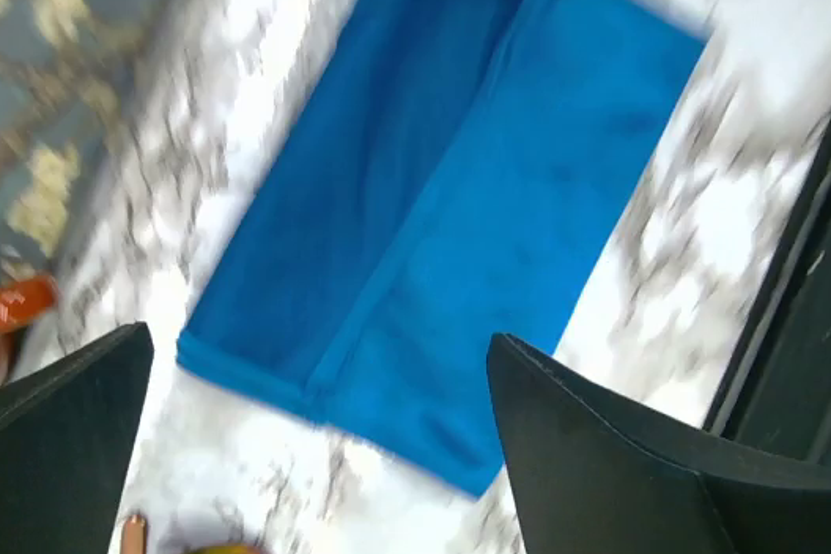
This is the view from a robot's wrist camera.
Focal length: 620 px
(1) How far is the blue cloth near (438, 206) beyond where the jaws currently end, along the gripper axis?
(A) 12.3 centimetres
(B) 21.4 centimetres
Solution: (A)
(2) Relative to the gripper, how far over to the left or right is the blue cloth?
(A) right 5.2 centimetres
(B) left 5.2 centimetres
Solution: (A)
